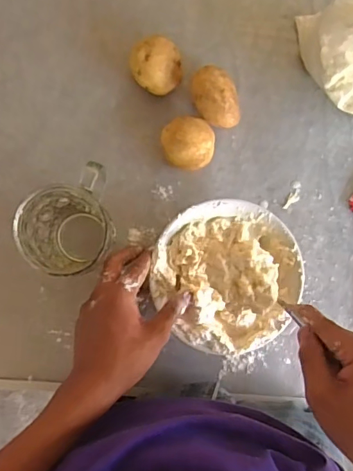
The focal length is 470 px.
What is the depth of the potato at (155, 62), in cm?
49.2
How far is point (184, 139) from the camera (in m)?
0.478
